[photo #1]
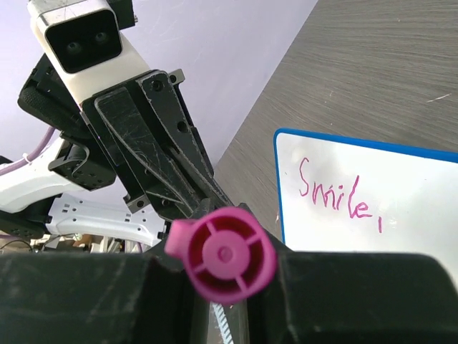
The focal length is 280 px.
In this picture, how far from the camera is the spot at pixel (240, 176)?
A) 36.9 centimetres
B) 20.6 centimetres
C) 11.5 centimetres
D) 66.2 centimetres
D) 66.2 centimetres
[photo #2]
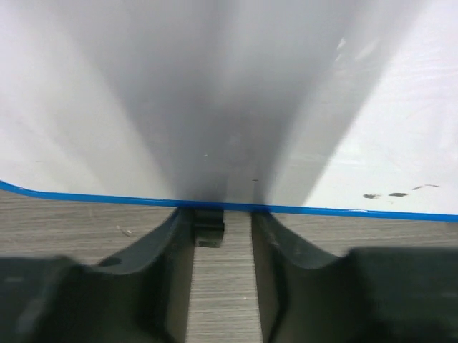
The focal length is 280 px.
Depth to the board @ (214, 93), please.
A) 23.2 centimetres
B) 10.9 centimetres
B) 10.9 centimetres
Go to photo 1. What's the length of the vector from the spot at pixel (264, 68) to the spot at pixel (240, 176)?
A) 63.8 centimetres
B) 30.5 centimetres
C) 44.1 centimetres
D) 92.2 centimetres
B) 30.5 centimetres
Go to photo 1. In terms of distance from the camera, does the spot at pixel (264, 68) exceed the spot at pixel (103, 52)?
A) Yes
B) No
A) Yes
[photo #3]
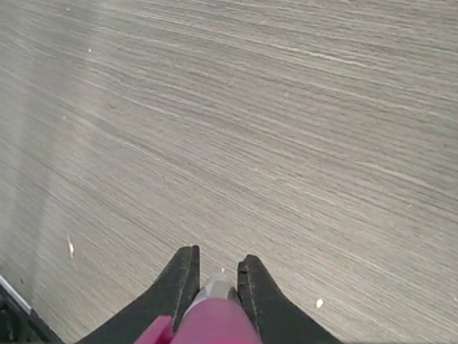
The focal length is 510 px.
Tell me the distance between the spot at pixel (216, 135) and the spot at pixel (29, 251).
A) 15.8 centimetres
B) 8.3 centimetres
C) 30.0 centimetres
C) 30.0 centimetres
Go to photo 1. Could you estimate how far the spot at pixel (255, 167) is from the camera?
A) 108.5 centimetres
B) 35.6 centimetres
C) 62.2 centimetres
C) 62.2 centimetres
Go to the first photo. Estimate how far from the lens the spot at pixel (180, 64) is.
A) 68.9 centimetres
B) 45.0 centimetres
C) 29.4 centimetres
A) 68.9 centimetres
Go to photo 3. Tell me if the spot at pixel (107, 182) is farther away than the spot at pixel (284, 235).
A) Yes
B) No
A) Yes
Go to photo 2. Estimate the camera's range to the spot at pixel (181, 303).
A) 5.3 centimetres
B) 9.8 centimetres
B) 9.8 centimetres
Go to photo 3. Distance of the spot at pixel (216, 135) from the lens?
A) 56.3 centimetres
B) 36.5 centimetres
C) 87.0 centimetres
B) 36.5 centimetres
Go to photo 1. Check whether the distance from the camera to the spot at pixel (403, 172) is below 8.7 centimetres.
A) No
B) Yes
A) No
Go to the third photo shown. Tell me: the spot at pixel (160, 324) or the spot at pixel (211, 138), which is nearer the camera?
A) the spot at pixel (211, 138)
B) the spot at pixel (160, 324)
B) the spot at pixel (160, 324)
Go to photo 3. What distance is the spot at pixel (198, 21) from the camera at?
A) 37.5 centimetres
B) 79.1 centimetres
A) 37.5 centimetres
